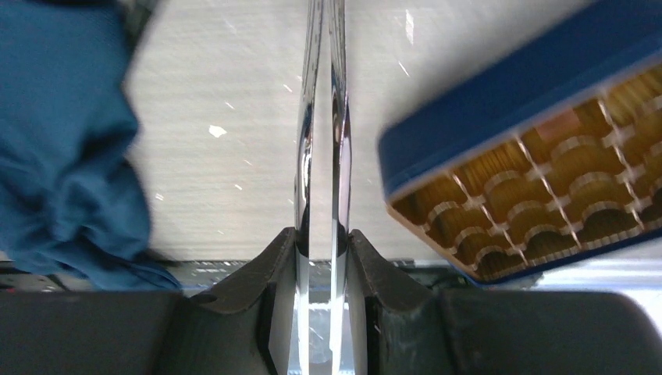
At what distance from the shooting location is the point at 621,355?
1.18 inches

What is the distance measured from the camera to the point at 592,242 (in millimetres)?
282

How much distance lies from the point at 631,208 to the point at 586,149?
0.087 m

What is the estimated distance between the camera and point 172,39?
0.205 m

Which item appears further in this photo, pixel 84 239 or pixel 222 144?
pixel 84 239

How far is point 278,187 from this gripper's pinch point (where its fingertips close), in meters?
0.163

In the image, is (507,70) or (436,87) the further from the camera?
(436,87)

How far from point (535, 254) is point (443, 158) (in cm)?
17.7

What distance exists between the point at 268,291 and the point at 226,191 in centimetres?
23.9

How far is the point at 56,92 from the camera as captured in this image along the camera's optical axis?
7.88 inches

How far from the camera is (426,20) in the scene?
196mm

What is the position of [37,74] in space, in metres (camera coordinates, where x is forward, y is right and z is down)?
(0.191, -0.165, -0.067)

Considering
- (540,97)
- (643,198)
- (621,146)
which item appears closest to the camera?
(540,97)

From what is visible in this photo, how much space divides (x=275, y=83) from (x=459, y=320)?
215mm

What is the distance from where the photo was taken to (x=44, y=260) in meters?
0.351

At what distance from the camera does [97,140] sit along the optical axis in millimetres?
241

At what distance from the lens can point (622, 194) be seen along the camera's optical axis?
238 millimetres

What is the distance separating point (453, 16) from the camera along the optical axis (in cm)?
19.4

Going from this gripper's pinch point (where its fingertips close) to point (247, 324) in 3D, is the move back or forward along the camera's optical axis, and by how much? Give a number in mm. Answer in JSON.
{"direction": "back", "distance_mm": 85}

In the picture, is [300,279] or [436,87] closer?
[300,279]

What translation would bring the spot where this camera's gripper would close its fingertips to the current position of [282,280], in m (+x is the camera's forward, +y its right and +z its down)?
(-0.043, -0.011, 0.010)

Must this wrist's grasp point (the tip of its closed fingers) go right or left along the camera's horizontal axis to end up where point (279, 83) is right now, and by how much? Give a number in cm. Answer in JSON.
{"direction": "left", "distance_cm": 2.9}

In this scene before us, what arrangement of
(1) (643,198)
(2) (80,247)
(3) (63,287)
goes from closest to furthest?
(1) (643,198), (2) (80,247), (3) (63,287)

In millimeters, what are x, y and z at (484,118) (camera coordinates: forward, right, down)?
(198, 93, -43)

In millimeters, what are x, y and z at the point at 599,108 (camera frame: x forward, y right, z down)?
(183, 150, -46)

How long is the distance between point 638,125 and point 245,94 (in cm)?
24.0

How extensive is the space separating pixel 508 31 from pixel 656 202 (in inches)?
7.13
